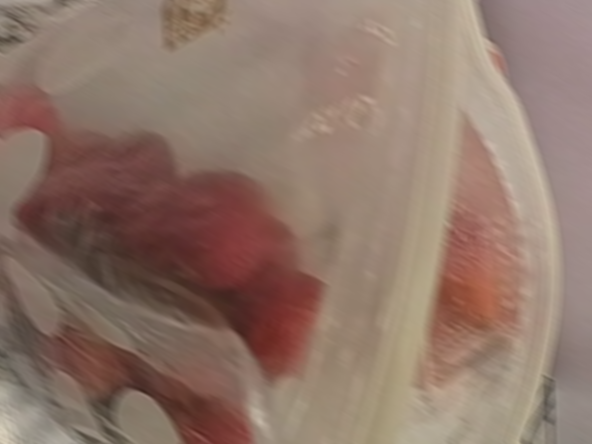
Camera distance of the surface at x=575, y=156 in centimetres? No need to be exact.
Approx. 63 cm.
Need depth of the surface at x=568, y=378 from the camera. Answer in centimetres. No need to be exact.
Approx. 69 cm.
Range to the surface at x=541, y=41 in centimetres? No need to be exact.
Approx. 64 cm.
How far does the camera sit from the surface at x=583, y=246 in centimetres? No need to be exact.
Approx. 65 cm.
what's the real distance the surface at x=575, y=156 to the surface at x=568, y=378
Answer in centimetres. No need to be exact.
Approx. 33 cm.
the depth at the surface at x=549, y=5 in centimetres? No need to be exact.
Approx. 61 cm.
